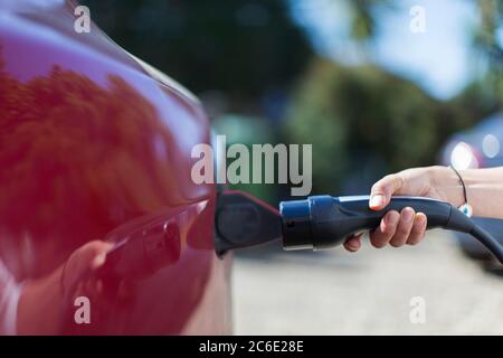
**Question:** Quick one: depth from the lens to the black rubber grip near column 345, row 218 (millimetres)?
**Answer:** Looks like 1146 millimetres.

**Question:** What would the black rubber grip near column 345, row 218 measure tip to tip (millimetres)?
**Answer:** About 190 millimetres, I think.

